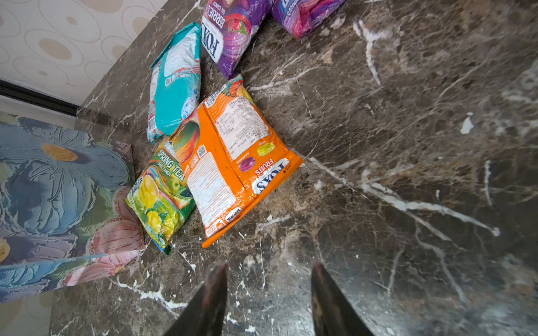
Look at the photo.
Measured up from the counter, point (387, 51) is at 0.00 metres.
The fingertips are 0.09 metres off the counter.
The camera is 0.18 metres above the counter.
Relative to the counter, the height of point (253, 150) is 0.03 metres.
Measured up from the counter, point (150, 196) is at 0.04 metres.
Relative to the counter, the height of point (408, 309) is 0.00 metres.
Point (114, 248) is 0.04 metres above the counter.
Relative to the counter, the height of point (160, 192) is 0.04 metres.
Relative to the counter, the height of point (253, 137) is 0.03 metres.
